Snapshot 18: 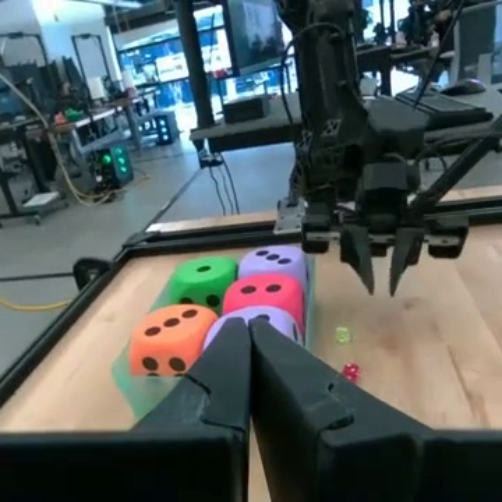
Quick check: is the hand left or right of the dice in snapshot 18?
Right
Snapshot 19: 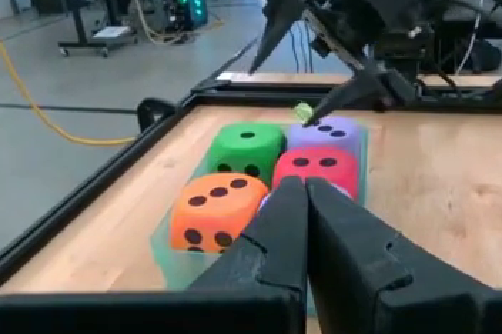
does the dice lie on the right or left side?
Right
